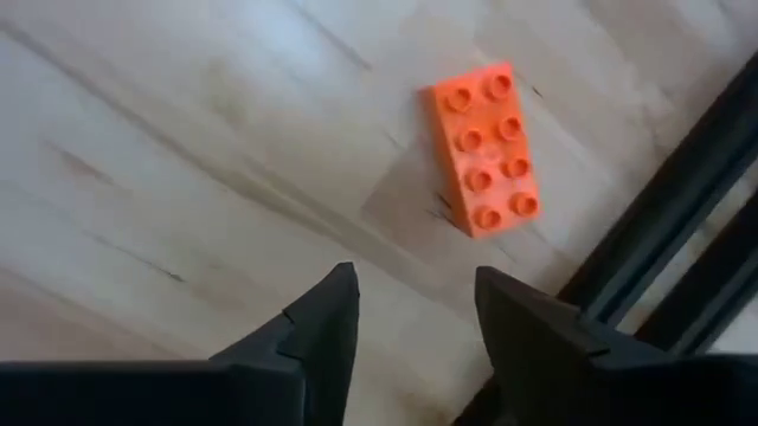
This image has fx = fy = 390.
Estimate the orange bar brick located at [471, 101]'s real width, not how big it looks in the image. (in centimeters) 3.6 centimeters
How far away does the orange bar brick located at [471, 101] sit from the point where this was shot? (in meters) 0.150 meters
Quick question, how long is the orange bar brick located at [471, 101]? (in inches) 2.6 inches
